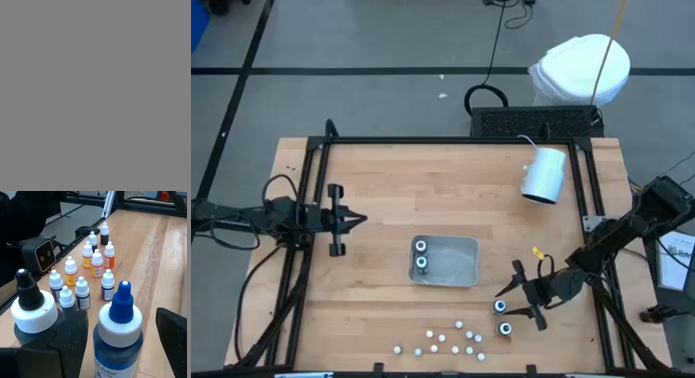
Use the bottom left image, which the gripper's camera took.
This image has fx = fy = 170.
| sideways and up-down fingertip shift to the black-capped bottle at (32, 306) (centimeters; count left and up as positive) | (5.6, 0.7) |
| side shift to align with the blue-capped food coloring bottle at (119, 321) (centimeters; positive means left) | 0.3 |
